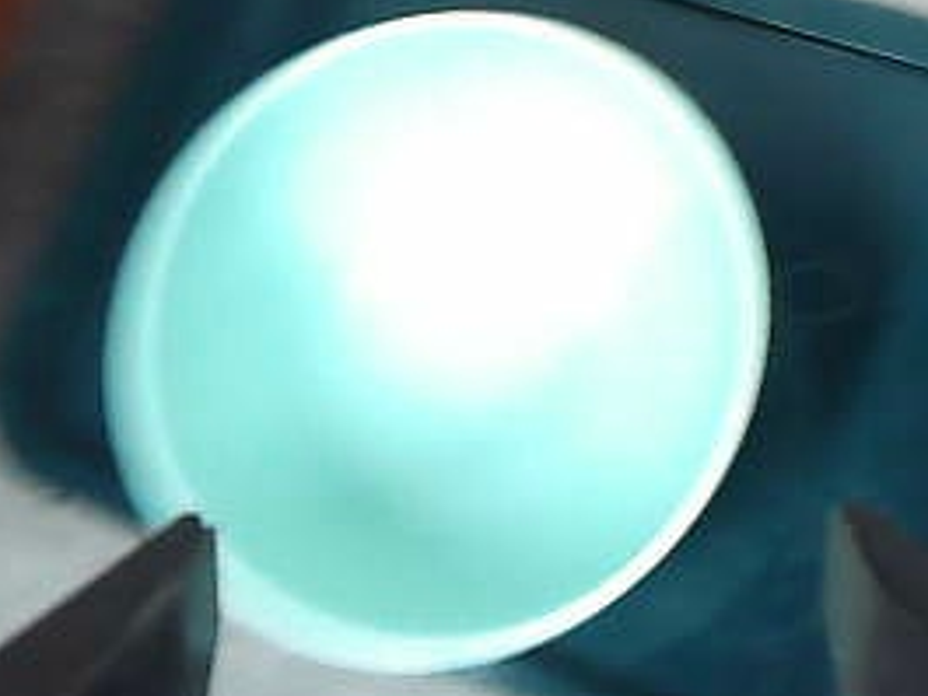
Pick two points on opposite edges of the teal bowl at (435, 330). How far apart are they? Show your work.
Actual size ≈ 12.0 cm
Edges: (234, 98), (646, 570)
Apparent size = sqrt((646 - 234)^2 + (570 - 98)^2) = 627 px
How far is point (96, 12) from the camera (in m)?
0.395
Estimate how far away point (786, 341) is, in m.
0.331
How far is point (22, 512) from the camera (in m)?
0.360
